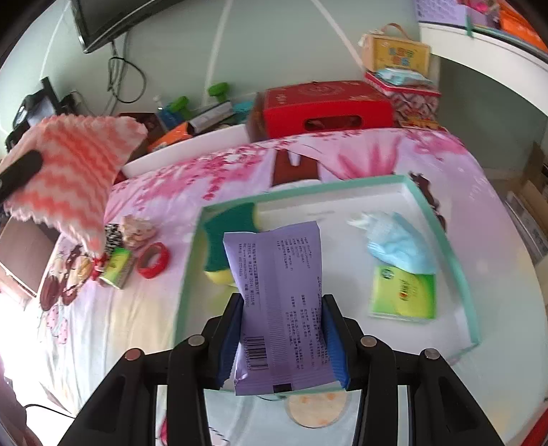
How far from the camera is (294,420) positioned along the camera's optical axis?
0.13 m

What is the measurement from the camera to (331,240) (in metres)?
0.25

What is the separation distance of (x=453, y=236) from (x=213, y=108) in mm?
600

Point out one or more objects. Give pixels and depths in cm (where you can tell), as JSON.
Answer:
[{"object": "green-and-yellow sponge", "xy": [230, 219], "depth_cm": 26.7}, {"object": "light blue cloth", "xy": [397, 243]}, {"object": "green-rimmed white tray", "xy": [436, 225], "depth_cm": 20.0}, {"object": "green box", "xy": [117, 262], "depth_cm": 28.3}, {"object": "red ring", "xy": [153, 259]}, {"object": "red box", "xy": [322, 106], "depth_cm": 47.6}]

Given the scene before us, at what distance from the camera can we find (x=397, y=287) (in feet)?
0.56

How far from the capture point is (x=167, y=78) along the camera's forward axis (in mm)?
607

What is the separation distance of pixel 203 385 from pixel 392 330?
0.592ft

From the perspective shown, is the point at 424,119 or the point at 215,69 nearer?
the point at 424,119

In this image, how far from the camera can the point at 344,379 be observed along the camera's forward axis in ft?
0.20

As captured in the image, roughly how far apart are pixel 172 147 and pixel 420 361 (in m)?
0.59

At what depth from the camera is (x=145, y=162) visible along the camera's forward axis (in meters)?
0.52

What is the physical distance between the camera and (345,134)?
411 mm

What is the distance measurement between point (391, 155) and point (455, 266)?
9.38 inches

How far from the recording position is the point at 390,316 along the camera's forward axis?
16.5 centimetres

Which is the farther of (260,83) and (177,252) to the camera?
(260,83)

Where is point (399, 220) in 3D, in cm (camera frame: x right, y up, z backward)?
(11.3, 0.4, -17.7)

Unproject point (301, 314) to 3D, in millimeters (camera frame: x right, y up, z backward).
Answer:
(14, -47, -107)

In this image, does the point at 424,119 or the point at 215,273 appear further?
the point at 424,119
